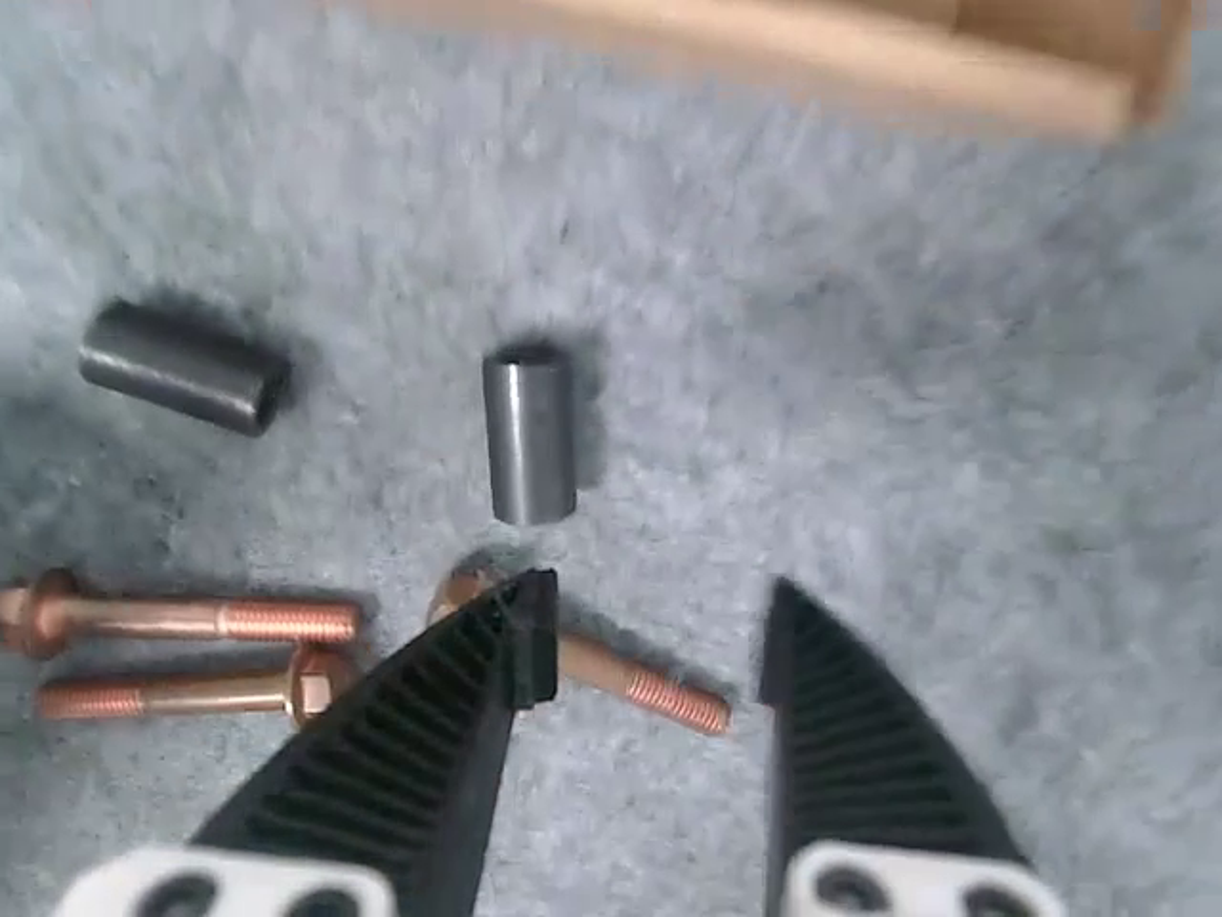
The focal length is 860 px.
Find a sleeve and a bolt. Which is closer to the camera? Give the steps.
Sleeve: at (529, 434), depth ≈ 17.0 cm
Bolt: at (640, 690), depth ≈ 19.9 cm
Comparison: 17.0 < 19.9
Answer: sleeve
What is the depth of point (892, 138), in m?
0.17
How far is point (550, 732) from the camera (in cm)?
21.4
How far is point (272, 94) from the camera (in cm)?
16.5
